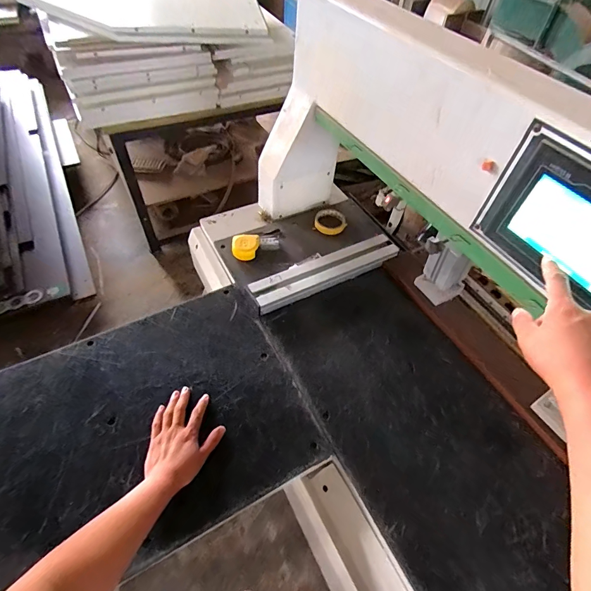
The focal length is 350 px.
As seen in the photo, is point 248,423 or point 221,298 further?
point 221,298

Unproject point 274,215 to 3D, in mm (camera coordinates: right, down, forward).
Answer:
(-58, -226, 1002)

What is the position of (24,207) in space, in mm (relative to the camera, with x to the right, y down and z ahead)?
(-1162, -377, 1521)

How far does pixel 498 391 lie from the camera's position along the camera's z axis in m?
0.729

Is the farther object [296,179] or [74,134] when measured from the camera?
[74,134]

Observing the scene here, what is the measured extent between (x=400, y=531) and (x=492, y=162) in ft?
1.898

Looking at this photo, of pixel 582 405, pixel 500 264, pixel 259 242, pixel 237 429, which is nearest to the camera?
pixel 582 405

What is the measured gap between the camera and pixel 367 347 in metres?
0.775

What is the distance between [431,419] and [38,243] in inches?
63.91

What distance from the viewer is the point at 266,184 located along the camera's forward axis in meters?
0.964

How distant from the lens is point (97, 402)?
0.654 m

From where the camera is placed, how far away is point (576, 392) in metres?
0.318

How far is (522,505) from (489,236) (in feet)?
1.544

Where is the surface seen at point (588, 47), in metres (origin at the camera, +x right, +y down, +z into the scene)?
(1.281, -1.087, 1.550)

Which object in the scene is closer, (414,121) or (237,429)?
(414,121)

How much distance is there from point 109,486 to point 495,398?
0.738 m

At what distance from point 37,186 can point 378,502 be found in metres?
1.964

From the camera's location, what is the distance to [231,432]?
2.111 ft

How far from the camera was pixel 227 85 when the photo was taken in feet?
4.926

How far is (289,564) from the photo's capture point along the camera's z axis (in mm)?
1134

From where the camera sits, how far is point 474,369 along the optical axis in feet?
2.487

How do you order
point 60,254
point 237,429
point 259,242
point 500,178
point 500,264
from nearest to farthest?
point 500,178 < point 500,264 < point 237,429 < point 259,242 < point 60,254

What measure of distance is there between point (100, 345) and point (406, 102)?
0.733m
